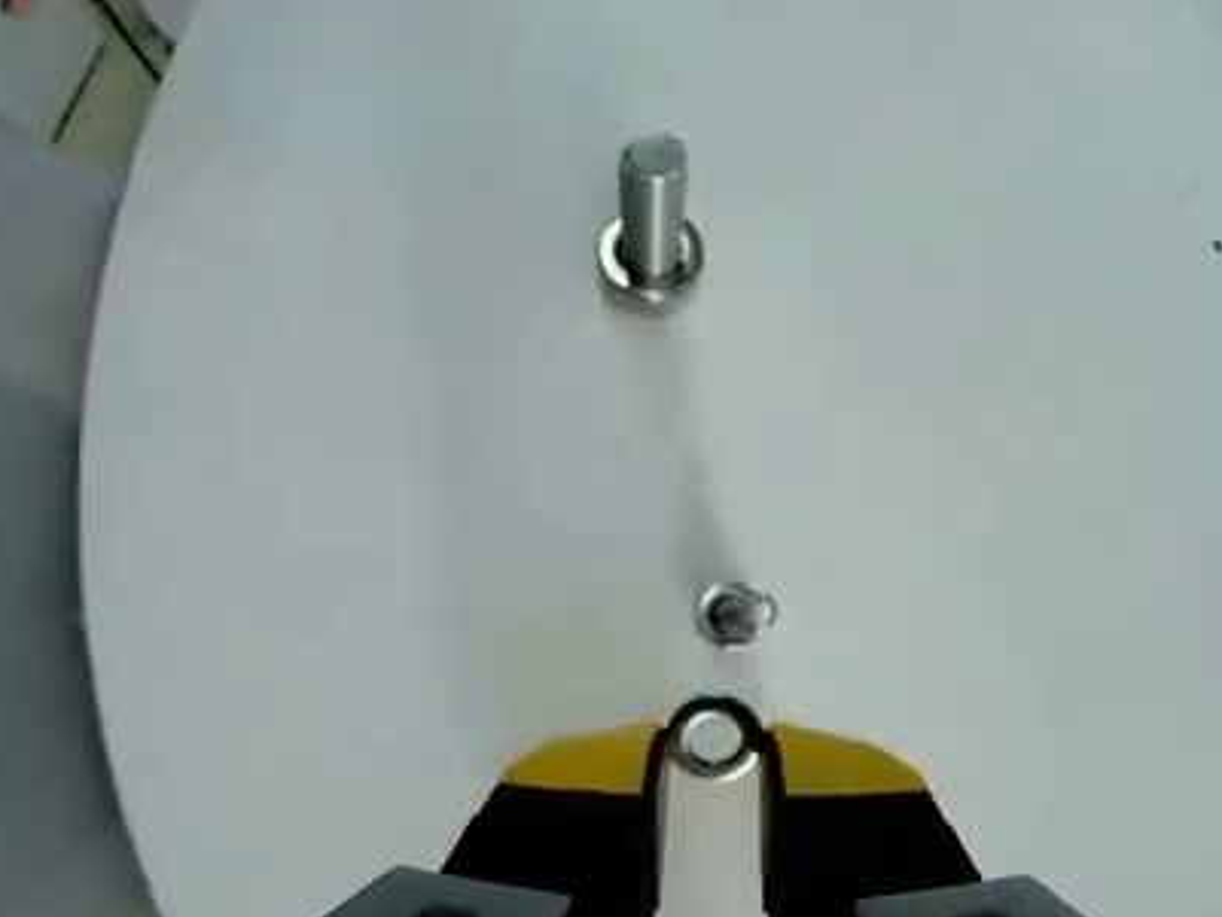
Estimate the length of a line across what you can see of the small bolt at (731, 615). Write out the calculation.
Physical span ≈ 2.3 cm
Edges: (699, 615), (775, 615)
Span in the image = 775 − 699 = 76 px
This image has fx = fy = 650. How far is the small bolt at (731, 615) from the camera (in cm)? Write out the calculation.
Depth = focal length × physical span / span in the image = 650 × 2.3 / 76 = 19.7 cm
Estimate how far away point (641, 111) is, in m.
0.248
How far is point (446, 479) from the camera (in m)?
0.200
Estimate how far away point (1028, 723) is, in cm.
18.6
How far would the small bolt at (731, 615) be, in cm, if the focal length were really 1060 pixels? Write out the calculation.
Depth = focal length × physical span / span in the image = 1060 × 2.3 / 76 = 32.1 cm
